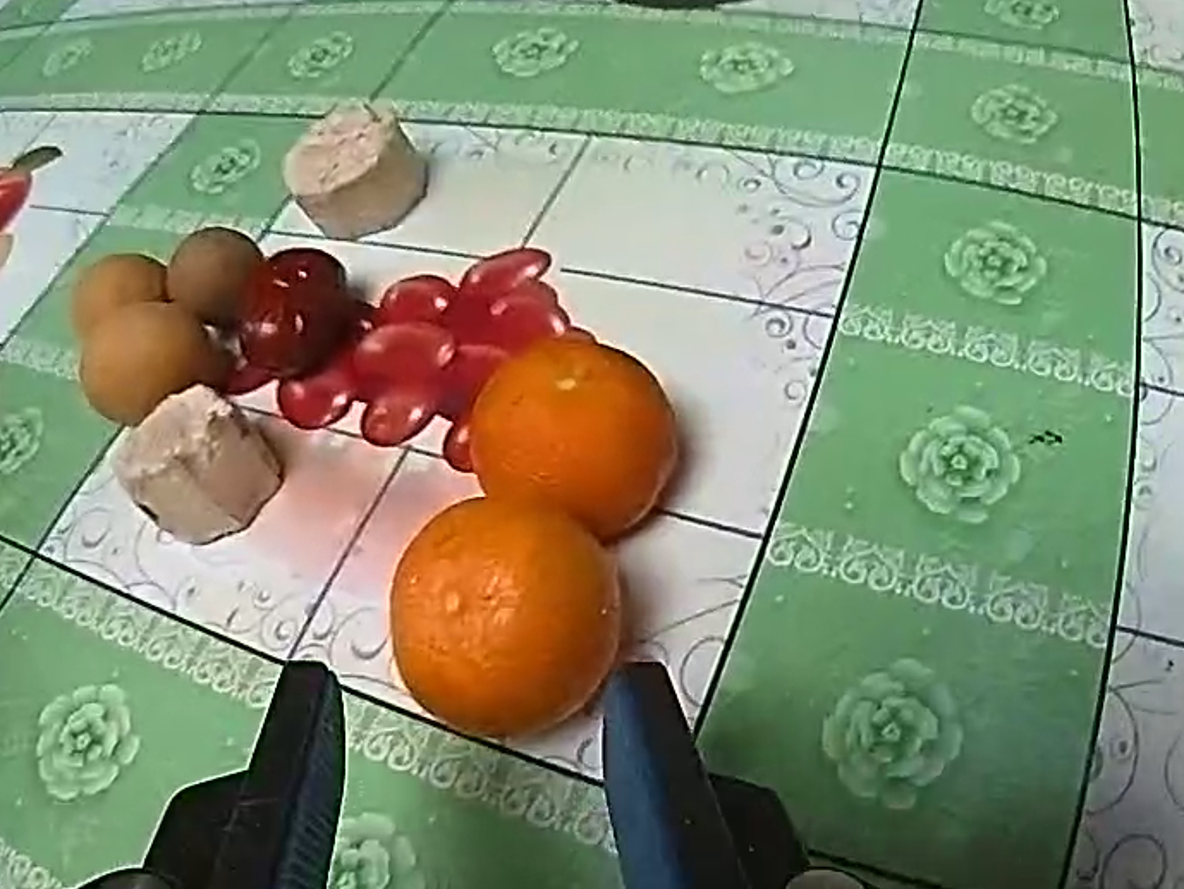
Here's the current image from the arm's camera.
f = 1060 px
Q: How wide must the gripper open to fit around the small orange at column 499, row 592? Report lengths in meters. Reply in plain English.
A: To grasp the small orange at column 499, row 592, the gripper must open about 0.031 meters.
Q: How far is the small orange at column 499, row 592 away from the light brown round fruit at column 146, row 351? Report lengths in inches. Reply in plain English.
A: The estimated distance from the light brown round fruit at column 146, row 351 to the small orange at column 499, row 592 is 4.0 inches.
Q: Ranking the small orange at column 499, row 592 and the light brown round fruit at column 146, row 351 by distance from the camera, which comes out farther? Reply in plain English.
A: From the camera's viewpoint, the farther of the small orange at column 499, row 592 and the light brown round fruit at column 146, row 351 is the light brown round fruit.
